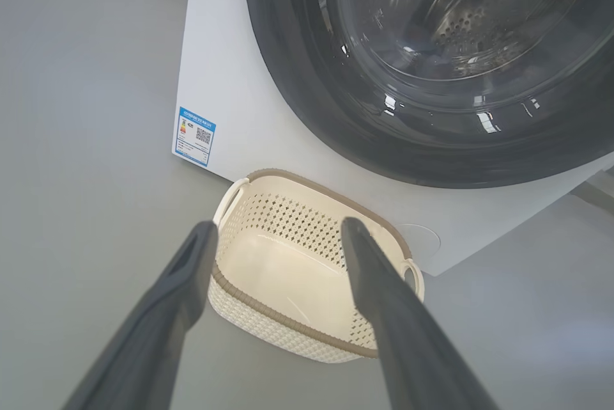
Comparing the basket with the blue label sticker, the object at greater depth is the blue label sticker.
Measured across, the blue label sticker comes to 65 millimetres.
